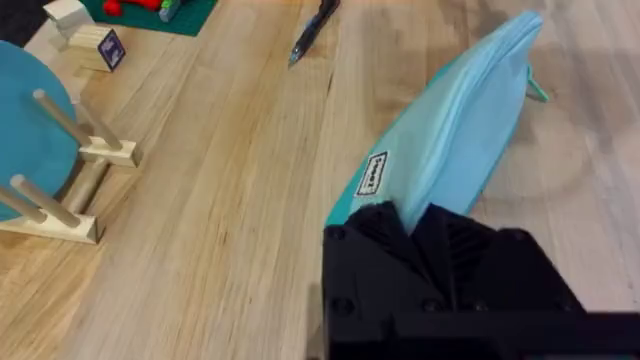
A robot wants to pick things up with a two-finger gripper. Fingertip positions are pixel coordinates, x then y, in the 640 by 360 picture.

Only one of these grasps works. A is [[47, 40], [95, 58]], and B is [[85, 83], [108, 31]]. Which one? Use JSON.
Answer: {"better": "B", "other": "finger_hits_object"}

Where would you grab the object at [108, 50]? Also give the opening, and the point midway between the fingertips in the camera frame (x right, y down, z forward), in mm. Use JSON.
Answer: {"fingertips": [[86, 79], [120, 34]], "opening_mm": 66, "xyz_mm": [-206, -124, 353]}

